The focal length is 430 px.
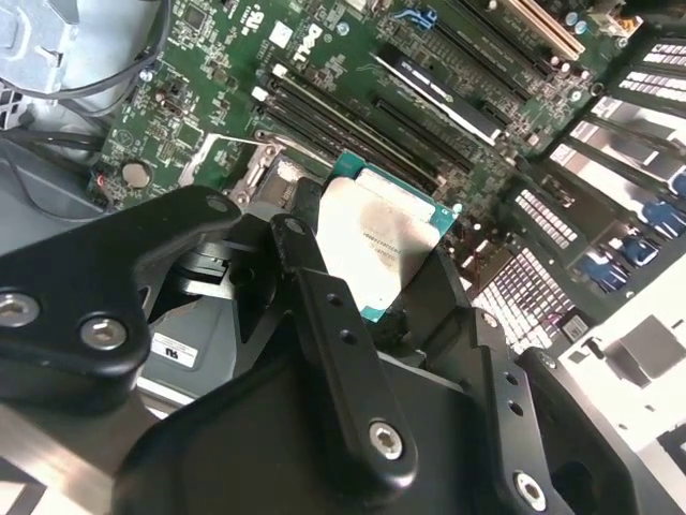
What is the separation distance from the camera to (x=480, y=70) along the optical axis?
0.985 ft

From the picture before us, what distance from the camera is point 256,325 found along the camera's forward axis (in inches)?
4.05

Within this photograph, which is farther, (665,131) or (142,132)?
(142,132)

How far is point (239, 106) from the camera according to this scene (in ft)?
1.018

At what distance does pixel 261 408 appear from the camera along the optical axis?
0.218ft

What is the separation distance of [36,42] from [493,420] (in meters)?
0.266

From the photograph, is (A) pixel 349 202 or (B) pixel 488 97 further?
(B) pixel 488 97

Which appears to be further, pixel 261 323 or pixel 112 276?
pixel 261 323

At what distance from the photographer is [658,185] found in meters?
0.229

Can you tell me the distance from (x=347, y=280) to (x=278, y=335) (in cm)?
6.1

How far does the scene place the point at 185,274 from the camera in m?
0.101

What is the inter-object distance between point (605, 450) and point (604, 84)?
0.304 meters

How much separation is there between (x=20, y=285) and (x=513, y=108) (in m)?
0.328

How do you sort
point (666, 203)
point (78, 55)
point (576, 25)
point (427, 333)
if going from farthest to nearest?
point (78, 55) > point (576, 25) > point (666, 203) > point (427, 333)

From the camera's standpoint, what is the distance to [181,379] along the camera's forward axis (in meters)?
0.264

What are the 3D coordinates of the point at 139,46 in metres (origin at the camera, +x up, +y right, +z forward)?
(0.149, -0.144, 0.300)

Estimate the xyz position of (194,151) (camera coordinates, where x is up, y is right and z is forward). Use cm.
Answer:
(8.0, -11.3, 32.5)

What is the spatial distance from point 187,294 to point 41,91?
0.663 ft

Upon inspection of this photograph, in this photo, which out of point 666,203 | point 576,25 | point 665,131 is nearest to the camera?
point 666,203

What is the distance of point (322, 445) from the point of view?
6.5cm

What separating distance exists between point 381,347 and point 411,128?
8.51 inches

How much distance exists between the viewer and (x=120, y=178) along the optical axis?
0.335 metres

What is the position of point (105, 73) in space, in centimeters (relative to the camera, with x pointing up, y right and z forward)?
(13.4, -17.4, 31.0)
